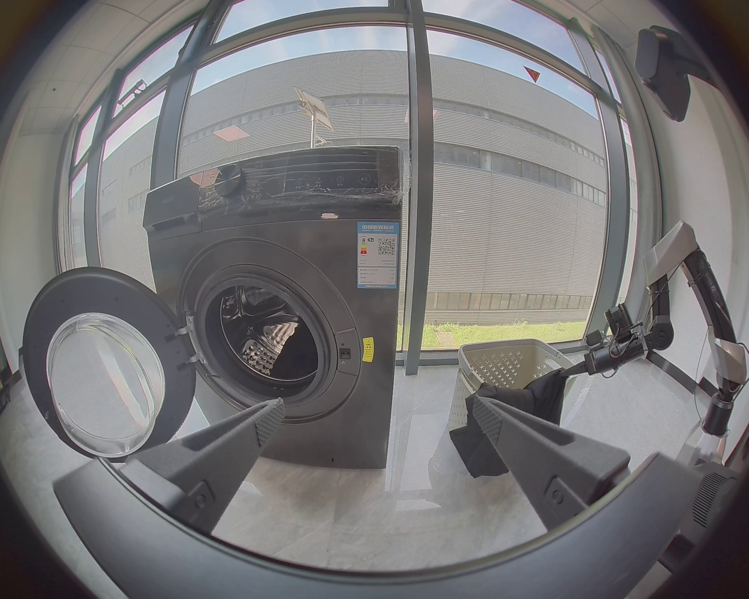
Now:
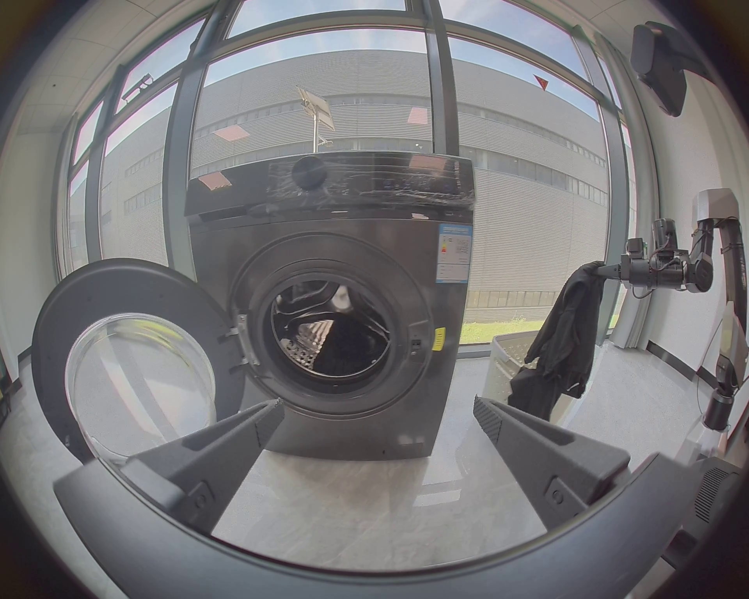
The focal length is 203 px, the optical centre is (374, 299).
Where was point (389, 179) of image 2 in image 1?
[300, 179]
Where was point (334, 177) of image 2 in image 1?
[250, 182]
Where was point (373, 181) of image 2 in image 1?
[285, 183]
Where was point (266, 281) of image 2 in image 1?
[204, 285]
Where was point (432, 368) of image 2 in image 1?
[366, 379]
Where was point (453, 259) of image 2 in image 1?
[376, 261]
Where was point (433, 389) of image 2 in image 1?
[372, 401]
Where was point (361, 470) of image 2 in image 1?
[313, 475]
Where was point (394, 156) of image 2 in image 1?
[308, 154]
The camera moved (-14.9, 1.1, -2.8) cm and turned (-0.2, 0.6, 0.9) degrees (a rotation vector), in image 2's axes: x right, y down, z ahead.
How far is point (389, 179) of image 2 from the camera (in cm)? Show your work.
Match in image 1: (300, 179)
Lens distortion: too large to triangulate
Depth by eye ≈ 31.2 cm
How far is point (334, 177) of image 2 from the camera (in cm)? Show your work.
Match in image 1: (250, 182)
Lens distortion: too large to triangulate
Depth by eye ≈ 31.0 cm
